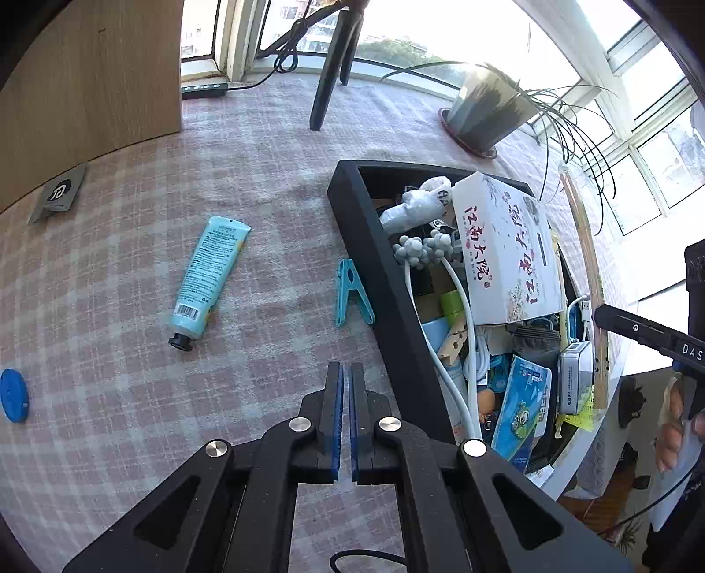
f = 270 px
Input: The blue clothes peg @ (343,291) — depth? Measure in centimeters.
Output: Maybe 18.7 centimetres.
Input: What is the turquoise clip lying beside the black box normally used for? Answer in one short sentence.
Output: It is normally used to hang laundry on a line.
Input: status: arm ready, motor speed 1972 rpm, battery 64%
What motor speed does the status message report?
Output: 1972 rpm
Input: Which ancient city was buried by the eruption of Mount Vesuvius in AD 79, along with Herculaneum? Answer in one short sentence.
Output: The city of Pompeii was buried by the eruption.
Input: How far is the potted plant @ (488,109) from me, looking through this camera? Measure in centimeters.
Output: That's 31.1 centimetres.
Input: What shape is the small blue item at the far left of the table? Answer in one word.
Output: Round
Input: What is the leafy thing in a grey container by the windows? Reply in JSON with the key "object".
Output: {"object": "potted plant"}
